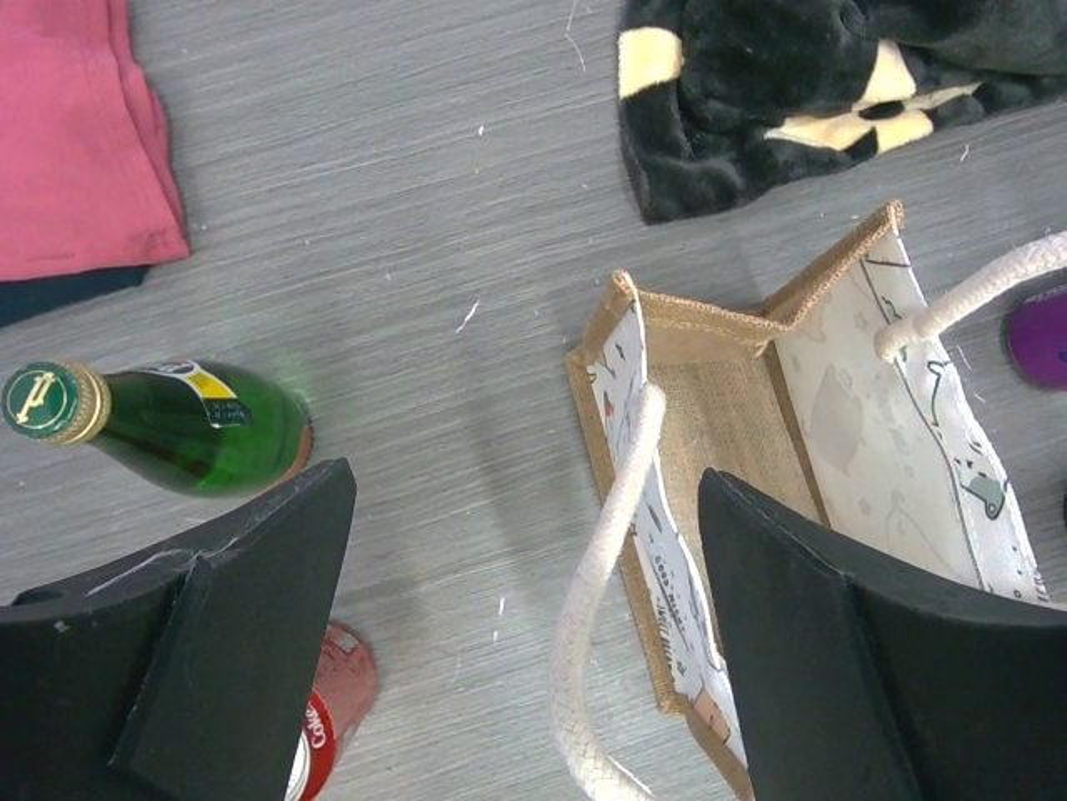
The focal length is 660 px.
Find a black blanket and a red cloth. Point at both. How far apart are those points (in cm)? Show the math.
Black blanket: pixel (751, 95), depth ~ 38.6 cm
Red cloth: pixel (90, 201), depth ~ 36.8 cm
Gap in the image plane ~ 38.8 cm
Depth gap = 38.6 - 36.8 = 1.8 cm
Distance = sqrt(gap in the image plane**2 + depth gap**2) = sqrt(38.8**2 + 1.8**2) = 38.8 cm
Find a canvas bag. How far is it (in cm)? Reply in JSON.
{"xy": [769, 408], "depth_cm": 39.8}
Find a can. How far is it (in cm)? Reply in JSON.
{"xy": [345, 675], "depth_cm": 32.0}
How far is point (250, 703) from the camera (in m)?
0.097
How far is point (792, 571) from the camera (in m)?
0.096
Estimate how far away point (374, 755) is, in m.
0.370
